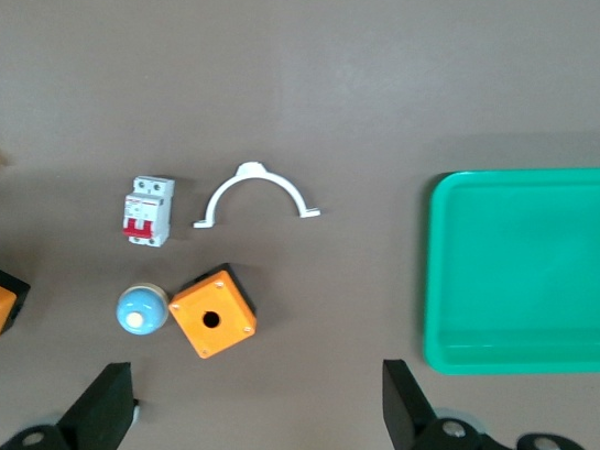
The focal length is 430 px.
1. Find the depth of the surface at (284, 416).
60.2 cm
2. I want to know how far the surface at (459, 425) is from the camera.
10.7 cm
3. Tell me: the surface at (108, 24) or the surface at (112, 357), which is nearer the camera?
The surface at (108, 24)
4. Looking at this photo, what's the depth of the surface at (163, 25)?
47.8 cm
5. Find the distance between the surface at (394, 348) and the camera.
58.1 cm
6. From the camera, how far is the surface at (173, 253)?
54.2 cm
